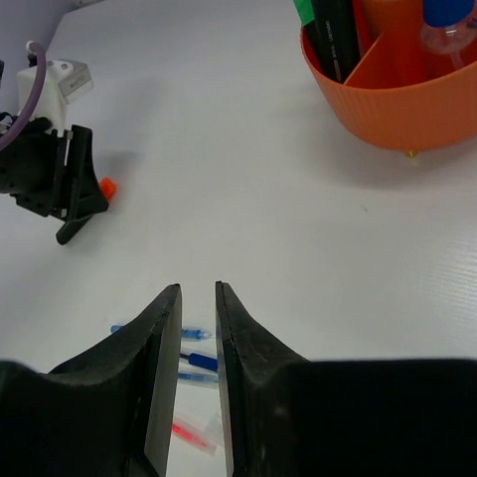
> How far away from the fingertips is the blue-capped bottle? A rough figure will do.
Distance is 198 millimetres.
